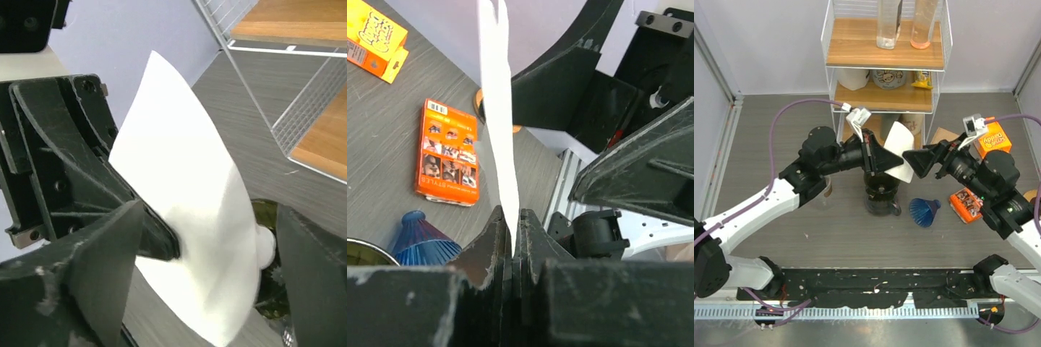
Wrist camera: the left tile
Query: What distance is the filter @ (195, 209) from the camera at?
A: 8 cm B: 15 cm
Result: B
